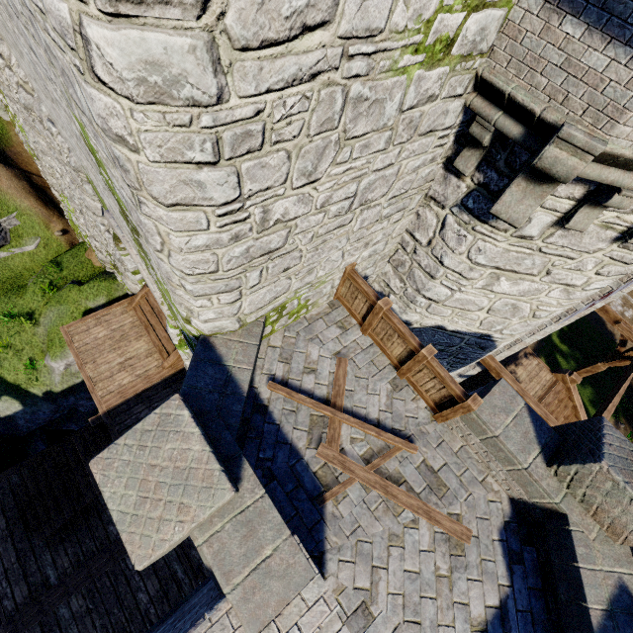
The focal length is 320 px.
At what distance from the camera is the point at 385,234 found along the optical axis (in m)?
6.27

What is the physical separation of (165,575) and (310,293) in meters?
9.33

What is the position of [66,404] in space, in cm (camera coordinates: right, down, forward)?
(-927, 325, 1174)

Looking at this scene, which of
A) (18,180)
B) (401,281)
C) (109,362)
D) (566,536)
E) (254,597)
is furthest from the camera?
(18,180)

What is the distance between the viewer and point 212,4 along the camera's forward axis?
1.82 metres

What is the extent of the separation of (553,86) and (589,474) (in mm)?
5111

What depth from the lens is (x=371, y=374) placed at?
656cm

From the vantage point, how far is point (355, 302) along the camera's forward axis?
22.4ft

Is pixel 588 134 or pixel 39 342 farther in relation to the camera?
pixel 39 342

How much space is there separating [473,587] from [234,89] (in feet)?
24.0

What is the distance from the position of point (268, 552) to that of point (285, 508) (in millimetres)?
1162

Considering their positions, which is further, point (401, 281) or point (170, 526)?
point (401, 281)

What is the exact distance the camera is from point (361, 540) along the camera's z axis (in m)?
5.16

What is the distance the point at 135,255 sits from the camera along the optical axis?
21.6 ft

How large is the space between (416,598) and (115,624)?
861 cm

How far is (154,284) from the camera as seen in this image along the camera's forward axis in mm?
6758

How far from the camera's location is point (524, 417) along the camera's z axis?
553 cm

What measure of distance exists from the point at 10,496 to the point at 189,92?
12773 mm

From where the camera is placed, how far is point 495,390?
569cm

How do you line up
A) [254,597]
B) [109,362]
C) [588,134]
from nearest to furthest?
[588,134] < [254,597] < [109,362]

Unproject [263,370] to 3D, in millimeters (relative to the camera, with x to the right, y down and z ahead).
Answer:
(-1042, 1062, 6234)

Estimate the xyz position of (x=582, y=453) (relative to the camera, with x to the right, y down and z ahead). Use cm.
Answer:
(400, 206, 476)

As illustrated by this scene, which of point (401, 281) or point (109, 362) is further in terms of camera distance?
point (109, 362)
